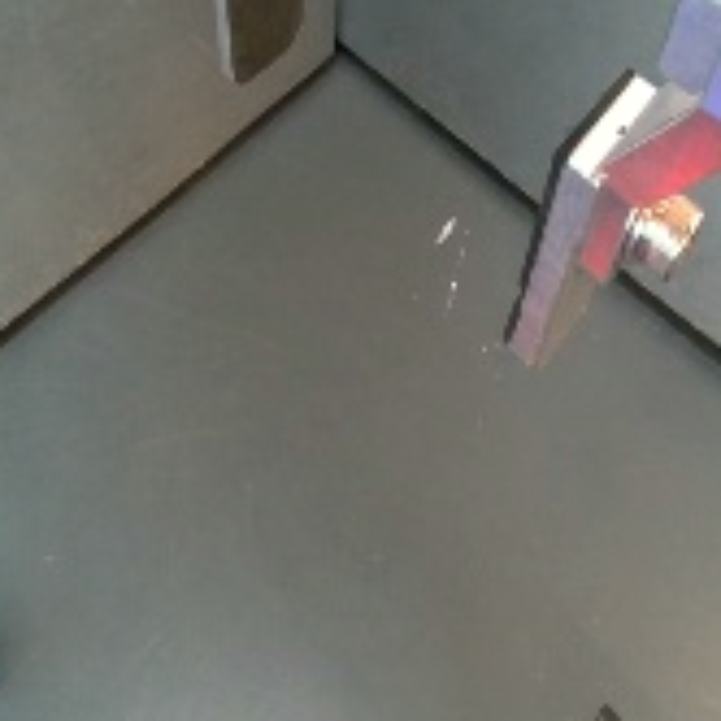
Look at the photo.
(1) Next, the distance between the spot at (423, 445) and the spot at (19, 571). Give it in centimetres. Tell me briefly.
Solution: About 17.2 cm apart.
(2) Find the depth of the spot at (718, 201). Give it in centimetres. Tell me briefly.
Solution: 30.4 cm, roughly.
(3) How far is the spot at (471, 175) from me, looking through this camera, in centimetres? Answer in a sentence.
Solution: I'd estimate 37.2 cm.
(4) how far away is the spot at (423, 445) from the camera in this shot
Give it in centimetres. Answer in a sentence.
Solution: I'd say 30.0 cm.
